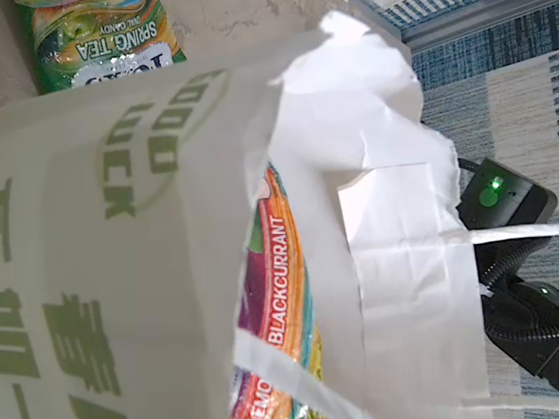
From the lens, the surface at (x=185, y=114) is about 0.100 meters away.
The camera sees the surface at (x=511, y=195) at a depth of 0.492 meters.
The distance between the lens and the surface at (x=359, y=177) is 0.243 meters.
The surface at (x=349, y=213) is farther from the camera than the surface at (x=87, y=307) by 0.149 meters.
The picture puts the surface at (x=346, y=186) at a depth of 0.243 meters.
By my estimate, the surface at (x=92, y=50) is 0.360 meters from the camera.
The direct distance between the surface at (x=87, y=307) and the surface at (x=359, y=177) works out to 0.165 meters.
